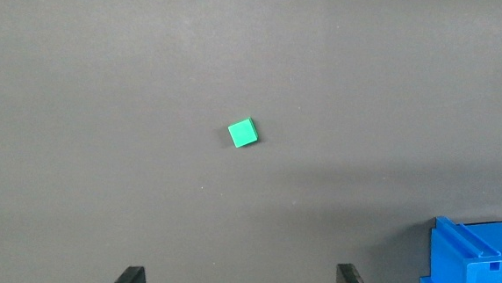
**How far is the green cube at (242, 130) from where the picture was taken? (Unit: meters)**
I'd estimate 0.532 meters.

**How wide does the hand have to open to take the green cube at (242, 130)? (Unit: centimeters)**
Around 3.7 centimeters across.

